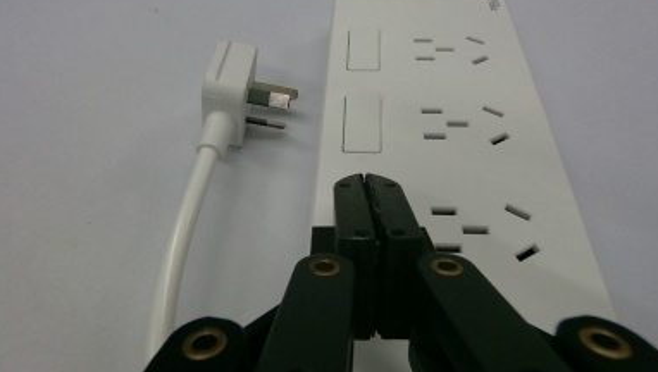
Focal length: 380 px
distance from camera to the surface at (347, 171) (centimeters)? 12.9
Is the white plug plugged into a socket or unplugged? Unplugged
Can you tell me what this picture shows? A black robotic gripper is in front of a white power strip, with a white plug and its cord lying to the left on a pale surface.
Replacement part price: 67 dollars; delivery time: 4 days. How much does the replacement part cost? 67 dollars
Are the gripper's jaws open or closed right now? Closed
